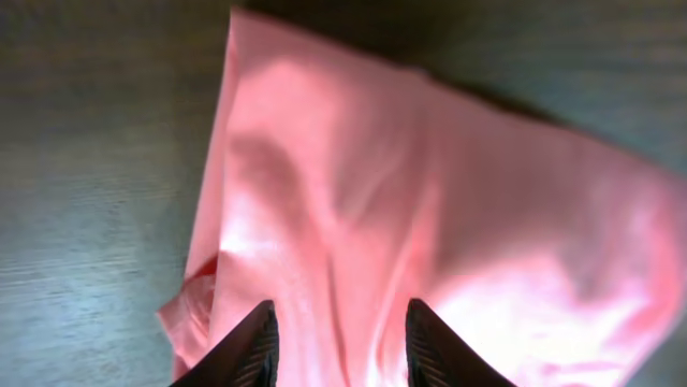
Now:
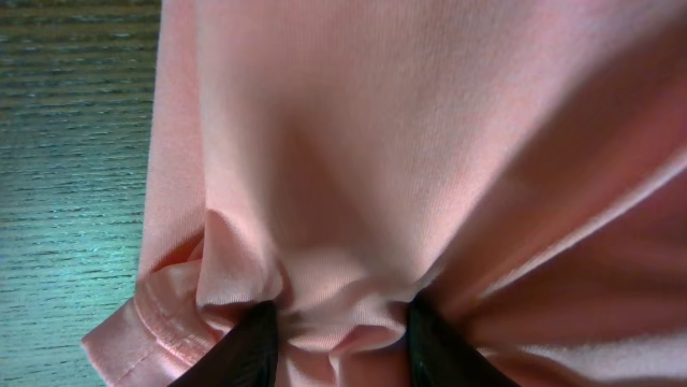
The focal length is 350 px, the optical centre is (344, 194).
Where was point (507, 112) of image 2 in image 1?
[356, 193]
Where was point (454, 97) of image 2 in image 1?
[331, 188]
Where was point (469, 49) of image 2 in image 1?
[335, 169]
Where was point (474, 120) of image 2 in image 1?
[342, 197]
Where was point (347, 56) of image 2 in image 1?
[282, 174]
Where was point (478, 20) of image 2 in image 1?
[337, 157]
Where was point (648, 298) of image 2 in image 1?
[445, 277]
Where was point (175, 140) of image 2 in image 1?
[204, 212]
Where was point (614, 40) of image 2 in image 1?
[397, 162]
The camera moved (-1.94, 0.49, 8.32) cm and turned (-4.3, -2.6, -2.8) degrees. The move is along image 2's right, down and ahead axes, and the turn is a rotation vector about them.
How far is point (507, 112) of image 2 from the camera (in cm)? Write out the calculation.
In image 1: (356, 193)
Lens distortion: small
Without the rotation = (356, 193) rotated by (4.3, 2.6, 2.8) degrees = (373, 168)
Disparity in x = 373 - 507 = -134 px
Pixels from centre = 373 - 344 = 29 px
Depth = (focal length × move right - pixels from centre × move ahead) / disparity = (350 × (-1.94) - 29 × 8.32) / (-134) = (-679 - 241.28) / (-134) = -920.28 / (-134) = 6.9 cm
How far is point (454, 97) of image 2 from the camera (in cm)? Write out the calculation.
In image 1: (331, 188)
Lens distortion: small
Without the rotation = (331, 188) rotated by (4.3, 2.6, 2.8) degrees = (348, 161)
Disparity in x = 348 - 454 = -106 px
Pixels from centre = 348 - 344 = 4 px
Depth = (focal length × move right - pixels from centre × move ahead) / disparity = (350 × (-1.94) - 4 × 8.32) / (-106) = (-679 - 33.28) / (-106) = -712.28 / (-106) = 6.7 cm
